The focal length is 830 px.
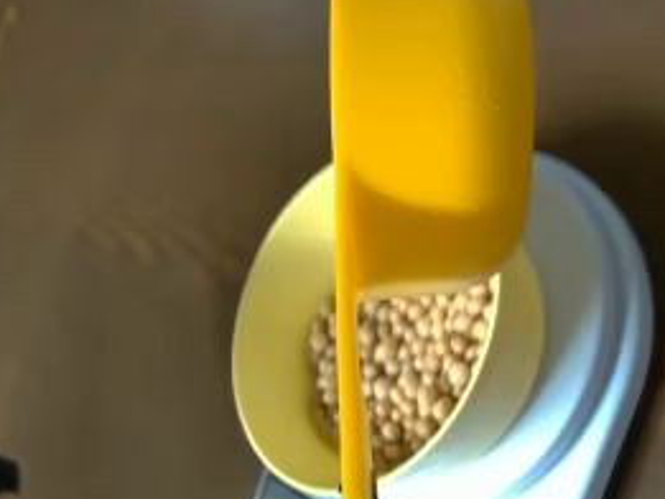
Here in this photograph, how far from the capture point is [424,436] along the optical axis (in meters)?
0.276

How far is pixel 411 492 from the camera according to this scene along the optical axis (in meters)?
0.287

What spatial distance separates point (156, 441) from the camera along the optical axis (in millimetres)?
477

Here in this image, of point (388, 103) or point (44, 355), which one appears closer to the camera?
point (388, 103)

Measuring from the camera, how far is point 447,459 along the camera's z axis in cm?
24.5

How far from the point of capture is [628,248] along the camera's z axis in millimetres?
280

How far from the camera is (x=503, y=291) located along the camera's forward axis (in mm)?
236

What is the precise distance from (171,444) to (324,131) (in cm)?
19.6

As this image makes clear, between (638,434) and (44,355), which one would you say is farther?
(44,355)

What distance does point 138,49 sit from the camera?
67.9 cm

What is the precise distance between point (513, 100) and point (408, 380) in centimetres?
17.6

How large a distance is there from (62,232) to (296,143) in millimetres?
277

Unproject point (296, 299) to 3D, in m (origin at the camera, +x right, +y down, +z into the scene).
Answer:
(-0.014, 0.020, 0.322)

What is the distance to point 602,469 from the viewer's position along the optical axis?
0.860ft

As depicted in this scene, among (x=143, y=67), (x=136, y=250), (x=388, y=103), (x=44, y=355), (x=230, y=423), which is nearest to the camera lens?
(x=388, y=103)

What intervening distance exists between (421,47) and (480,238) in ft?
0.093

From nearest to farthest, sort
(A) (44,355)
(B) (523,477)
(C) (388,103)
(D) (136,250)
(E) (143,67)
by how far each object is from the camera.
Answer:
(C) (388,103), (B) (523,477), (D) (136,250), (A) (44,355), (E) (143,67)

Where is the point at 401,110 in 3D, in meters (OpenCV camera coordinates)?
(0.010, -0.019, 0.118)

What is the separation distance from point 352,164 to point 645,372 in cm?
19.0

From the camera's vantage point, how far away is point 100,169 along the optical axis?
0.654 m

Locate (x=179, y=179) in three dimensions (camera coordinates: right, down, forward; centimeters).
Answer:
(-10.2, -4.6, 56.1)

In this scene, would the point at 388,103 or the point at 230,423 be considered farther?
the point at 230,423
